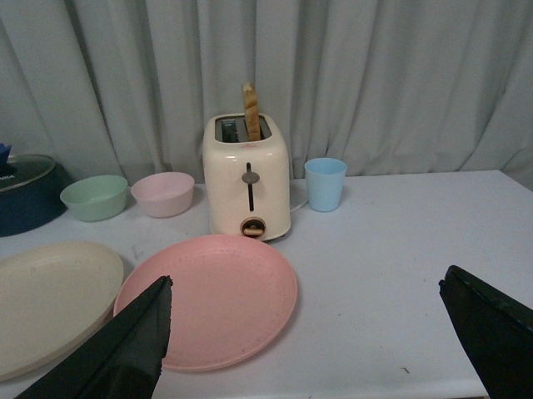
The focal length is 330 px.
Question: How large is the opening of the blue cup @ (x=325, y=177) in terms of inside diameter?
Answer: 80 millimetres.

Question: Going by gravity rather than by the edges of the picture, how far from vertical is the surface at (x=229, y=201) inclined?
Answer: 0 deg.

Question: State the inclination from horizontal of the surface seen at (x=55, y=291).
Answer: 1 deg.

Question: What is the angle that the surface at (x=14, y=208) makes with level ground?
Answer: 84 deg.

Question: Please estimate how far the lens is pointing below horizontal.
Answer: 29 deg.

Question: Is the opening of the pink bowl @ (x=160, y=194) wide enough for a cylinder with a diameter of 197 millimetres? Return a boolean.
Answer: False

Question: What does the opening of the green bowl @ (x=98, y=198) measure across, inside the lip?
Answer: 114 millimetres.

